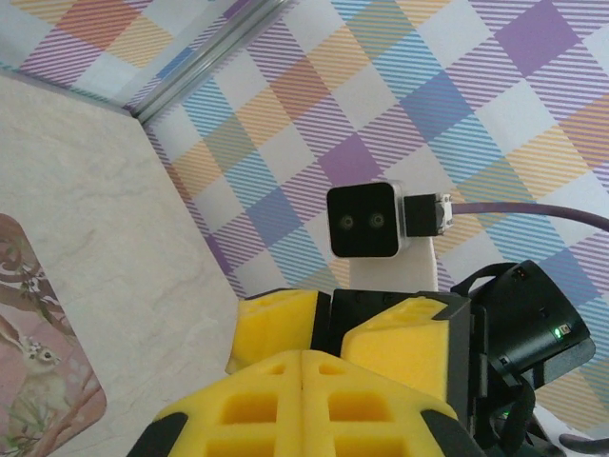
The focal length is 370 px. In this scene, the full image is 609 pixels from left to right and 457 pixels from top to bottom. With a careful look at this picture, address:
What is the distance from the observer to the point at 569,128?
58.1 cm

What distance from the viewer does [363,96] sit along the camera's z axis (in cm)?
67.0

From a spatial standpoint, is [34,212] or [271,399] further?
[34,212]

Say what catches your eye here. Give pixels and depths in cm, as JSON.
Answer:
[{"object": "plaid wall", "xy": [457, 105], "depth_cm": 62.6}]

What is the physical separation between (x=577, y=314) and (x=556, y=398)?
1.748 feet

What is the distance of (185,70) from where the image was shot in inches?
29.03

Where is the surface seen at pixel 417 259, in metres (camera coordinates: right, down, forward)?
(0.063, 0.016, 0.199)

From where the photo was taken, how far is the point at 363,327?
0.398 ft

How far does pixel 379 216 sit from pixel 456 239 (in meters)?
0.494

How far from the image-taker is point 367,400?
7.1cm

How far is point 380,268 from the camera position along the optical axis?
20.8cm

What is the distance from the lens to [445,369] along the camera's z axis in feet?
0.383

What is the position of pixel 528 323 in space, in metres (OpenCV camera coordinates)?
(0.135, 0.055, 0.218)

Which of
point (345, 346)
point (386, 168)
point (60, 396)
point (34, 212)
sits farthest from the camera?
point (386, 168)

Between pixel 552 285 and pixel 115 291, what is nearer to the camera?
pixel 552 285

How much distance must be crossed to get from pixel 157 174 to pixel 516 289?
2.037 feet

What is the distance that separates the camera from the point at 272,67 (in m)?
0.716

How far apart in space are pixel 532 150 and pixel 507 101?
0.090 meters
